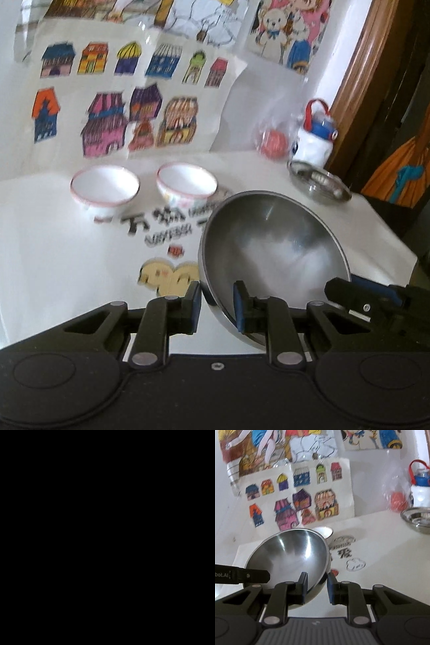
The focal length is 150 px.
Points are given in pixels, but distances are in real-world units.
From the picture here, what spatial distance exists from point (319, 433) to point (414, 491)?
1.239 ft

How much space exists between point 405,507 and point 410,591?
36.5 cm

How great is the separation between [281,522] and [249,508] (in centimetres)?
12.2

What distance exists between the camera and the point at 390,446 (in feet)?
1.509

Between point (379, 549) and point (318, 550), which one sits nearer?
point (318, 550)

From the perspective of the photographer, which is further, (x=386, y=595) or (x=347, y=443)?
(x=347, y=443)

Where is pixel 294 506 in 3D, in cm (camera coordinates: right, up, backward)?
(-9.1, 10.2, -49.7)

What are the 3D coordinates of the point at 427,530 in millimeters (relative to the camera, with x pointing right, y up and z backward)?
(282, 20, -338)

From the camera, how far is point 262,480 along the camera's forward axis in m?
0.442

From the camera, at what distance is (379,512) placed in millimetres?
540

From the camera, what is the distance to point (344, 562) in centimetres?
33.3

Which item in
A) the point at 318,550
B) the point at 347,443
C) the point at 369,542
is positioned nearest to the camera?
the point at 318,550

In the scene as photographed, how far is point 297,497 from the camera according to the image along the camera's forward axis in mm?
485

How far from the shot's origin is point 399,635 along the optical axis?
0.139ft

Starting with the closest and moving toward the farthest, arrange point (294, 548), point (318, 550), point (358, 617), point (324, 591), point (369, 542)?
1. point (358, 617)
2. point (318, 550)
3. point (294, 548)
4. point (324, 591)
5. point (369, 542)

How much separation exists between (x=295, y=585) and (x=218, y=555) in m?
0.588

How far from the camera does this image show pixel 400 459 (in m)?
0.488

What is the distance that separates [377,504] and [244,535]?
51.3 cm

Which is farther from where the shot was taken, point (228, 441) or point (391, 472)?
point (391, 472)

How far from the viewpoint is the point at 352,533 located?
44.5 cm

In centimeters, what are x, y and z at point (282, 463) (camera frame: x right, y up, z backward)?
(-12.4, 23.4, -43.2)

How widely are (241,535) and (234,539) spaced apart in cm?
3.6

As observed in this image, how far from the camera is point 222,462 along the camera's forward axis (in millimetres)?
381
